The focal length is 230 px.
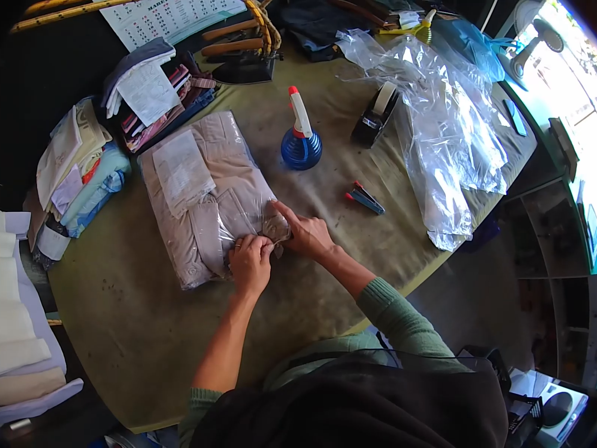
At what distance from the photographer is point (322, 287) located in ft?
1.512

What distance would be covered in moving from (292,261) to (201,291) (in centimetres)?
21.2

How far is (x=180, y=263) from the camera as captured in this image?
0.401 m

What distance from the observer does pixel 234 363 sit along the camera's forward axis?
0.300 meters

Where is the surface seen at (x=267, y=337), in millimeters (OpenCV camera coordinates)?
(-64, 235, 432)

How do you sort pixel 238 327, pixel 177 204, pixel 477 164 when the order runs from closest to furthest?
pixel 238 327 < pixel 177 204 < pixel 477 164

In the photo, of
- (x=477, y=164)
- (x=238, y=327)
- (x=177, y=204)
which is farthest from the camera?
(x=477, y=164)

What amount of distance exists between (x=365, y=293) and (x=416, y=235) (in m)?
0.214

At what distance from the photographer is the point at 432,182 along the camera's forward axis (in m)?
0.481

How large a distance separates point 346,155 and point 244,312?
0.398 m

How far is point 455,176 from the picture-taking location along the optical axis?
0.475 m

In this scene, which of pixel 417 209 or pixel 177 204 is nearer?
pixel 177 204

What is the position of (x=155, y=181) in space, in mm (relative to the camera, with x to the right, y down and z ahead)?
(-307, -96, 421)

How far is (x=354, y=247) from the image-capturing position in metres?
0.476

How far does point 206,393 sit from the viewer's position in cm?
23.7

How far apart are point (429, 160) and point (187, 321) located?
677mm

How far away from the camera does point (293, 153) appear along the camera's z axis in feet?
1.477

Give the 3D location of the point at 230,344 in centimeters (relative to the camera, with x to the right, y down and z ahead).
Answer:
(-10.4, 18.4, 30.8)

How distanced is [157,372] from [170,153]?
0.525 metres

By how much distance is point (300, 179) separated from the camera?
1.640 feet

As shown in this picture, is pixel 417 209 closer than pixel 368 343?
No

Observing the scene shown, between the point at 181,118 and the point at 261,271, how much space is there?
0.457 meters
